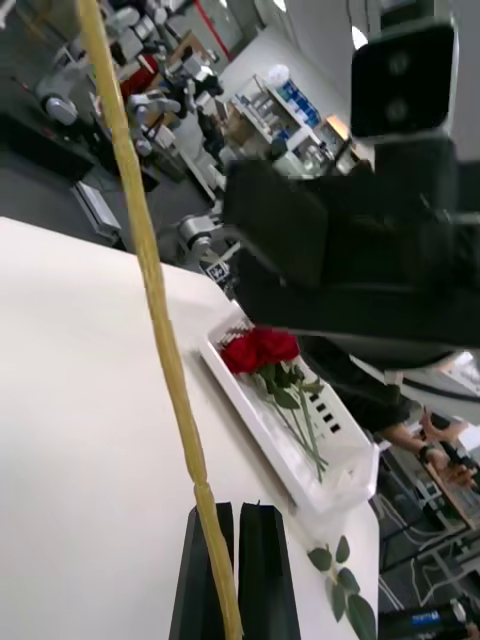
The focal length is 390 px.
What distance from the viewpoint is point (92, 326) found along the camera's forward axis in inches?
19.26

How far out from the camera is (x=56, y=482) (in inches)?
12.34

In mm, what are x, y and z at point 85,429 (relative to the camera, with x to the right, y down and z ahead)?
(-145, 104, 372)

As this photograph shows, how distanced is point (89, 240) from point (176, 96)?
186.0 cm

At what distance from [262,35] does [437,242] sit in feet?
21.093

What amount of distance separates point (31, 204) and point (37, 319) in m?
1.987

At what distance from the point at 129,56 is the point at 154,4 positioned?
290mm

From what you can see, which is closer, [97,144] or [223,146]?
[223,146]

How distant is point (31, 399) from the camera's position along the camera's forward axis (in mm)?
344

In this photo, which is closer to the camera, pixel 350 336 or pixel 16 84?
pixel 350 336

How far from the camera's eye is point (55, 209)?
2253mm

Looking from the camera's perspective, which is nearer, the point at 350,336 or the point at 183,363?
the point at 350,336

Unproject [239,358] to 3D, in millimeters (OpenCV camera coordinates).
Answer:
(3, 69, 709)

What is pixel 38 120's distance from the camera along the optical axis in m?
2.336

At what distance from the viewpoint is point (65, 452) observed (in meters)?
0.338

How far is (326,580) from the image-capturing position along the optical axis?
550 millimetres

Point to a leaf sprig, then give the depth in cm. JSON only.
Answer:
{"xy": [345, 586], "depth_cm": 56.7}

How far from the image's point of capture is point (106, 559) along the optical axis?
30.5 centimetres
